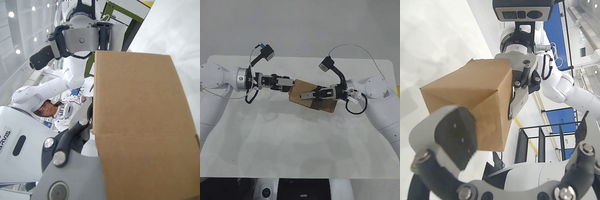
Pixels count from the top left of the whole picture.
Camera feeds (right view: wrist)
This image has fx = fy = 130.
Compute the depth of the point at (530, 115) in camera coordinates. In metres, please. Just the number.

3.019

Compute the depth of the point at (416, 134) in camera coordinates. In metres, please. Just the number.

0.078

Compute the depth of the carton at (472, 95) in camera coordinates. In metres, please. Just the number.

0.124

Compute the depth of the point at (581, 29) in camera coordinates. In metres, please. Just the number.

5.591

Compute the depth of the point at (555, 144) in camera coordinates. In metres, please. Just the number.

3.668

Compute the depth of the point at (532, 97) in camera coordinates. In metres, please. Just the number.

3.560

